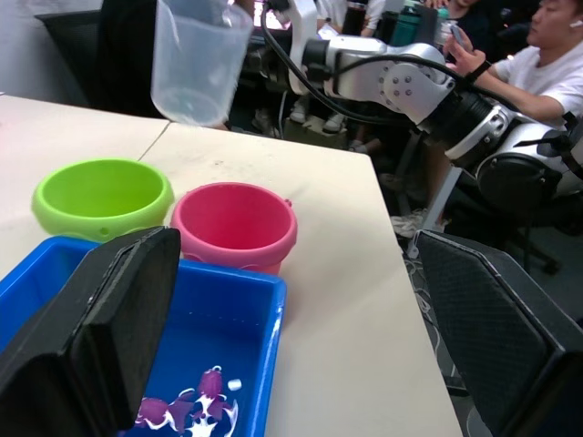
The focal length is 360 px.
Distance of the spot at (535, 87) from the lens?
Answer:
1020 mm
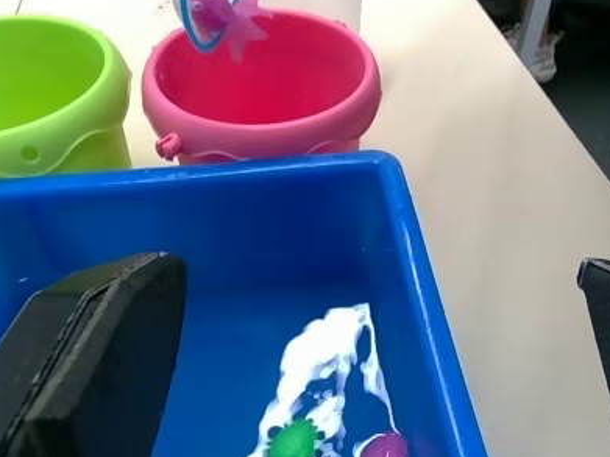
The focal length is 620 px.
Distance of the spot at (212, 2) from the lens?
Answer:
287 mm
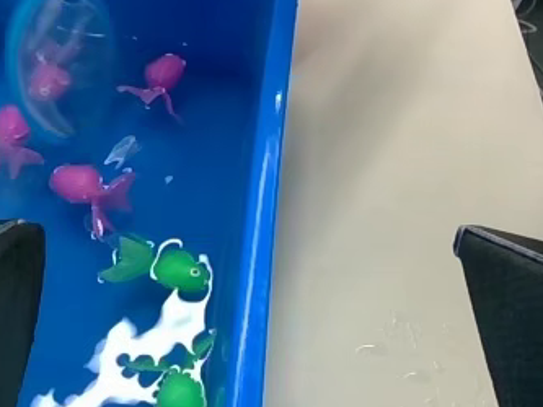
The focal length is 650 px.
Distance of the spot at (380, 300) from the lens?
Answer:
254 mm
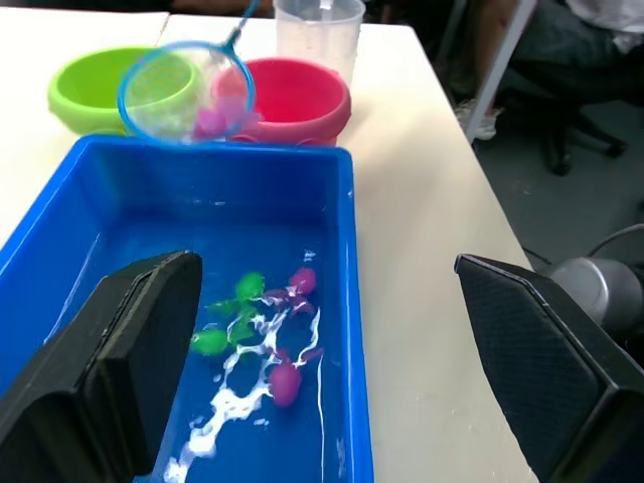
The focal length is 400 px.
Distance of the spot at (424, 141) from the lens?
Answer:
414 mm
